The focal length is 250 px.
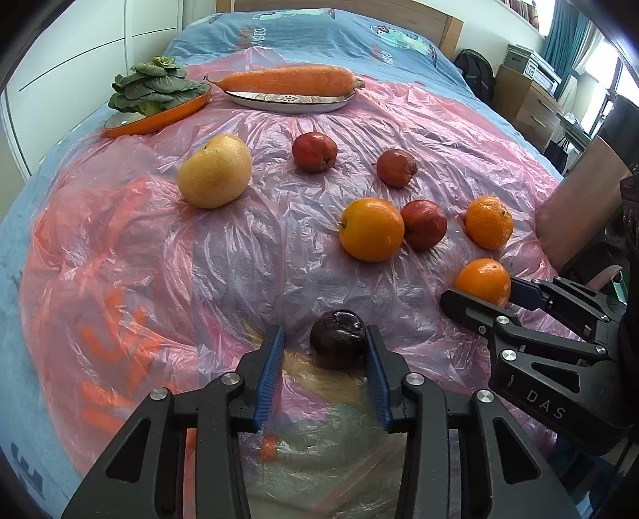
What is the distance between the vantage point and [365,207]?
12.9 centimetres

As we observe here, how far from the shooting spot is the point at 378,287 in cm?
13.1

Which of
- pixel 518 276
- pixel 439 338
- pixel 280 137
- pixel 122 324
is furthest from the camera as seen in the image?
pixel 280 137

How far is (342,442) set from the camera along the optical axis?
86 millimetres

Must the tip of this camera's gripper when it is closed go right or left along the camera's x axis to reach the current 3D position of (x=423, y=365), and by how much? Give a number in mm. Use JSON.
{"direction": "right", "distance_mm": 52}

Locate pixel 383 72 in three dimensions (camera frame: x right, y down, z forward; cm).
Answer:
(18.5, -57.8, 52.7)

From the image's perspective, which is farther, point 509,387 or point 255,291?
point 255,291

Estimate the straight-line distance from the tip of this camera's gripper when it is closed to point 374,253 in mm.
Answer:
53

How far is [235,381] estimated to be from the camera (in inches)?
2.96

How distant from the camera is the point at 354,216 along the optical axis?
0.129 meters

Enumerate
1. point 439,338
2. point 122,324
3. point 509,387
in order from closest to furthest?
point 509,387 → point 122,324 → point 439,338

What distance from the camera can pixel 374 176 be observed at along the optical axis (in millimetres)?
185

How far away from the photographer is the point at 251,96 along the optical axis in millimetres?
236

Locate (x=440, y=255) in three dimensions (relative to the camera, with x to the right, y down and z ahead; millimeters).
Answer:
(80, -9, 150)

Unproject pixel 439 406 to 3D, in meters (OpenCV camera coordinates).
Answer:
(0.037, 0.043, 0.061)

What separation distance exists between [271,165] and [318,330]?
13.5cm

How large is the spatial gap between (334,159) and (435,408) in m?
0.177

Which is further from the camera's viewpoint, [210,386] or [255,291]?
[255,291]

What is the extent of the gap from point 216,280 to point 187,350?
0.038 metres

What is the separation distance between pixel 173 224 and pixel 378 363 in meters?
0.134

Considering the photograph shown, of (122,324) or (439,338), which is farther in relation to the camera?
(439,338)

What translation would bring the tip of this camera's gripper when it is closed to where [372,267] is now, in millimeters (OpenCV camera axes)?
(30, -36, 8)

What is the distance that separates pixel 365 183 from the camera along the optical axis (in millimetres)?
176

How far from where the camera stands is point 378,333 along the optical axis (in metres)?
0.106

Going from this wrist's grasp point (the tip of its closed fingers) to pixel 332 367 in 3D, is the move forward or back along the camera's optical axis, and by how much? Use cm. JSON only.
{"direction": "back", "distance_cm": 2.7}

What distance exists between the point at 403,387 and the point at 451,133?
32.8 centimetres

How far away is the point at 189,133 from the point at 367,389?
0.255m
